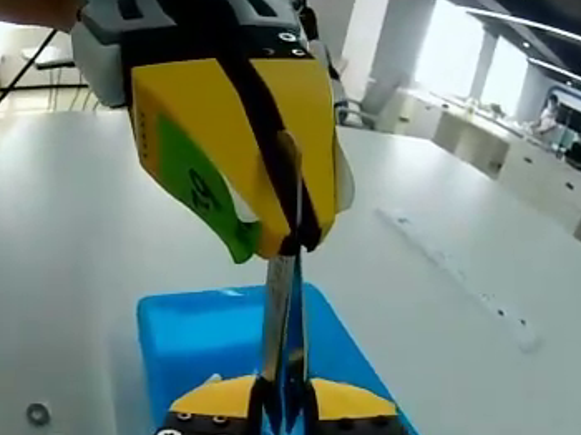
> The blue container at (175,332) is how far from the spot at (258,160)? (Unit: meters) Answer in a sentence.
From the spot at (258,160) to the blue container at (175,332) it is 0.173 m.
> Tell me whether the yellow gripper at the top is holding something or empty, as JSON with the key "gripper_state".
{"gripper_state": "holding something"}
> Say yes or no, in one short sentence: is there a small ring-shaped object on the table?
Yes, there is a small ring-shaped object on the table.
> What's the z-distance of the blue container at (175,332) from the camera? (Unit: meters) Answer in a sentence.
The depth of the blue container at (175,332) is 0.205 m.
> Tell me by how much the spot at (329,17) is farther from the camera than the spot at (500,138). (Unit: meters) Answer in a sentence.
Relative to the spot at (500,138), the spot at (329,17) is further back by 1.340 m.
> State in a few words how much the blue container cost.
Can't tell from the photo.
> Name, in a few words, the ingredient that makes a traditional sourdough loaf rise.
A sourdough starter (wild yeast).
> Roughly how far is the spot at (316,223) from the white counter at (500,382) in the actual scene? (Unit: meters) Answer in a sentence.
Measured in 3D, the distance from the spot at (316,223) to the white counter at (500,382) is 0.301 m.
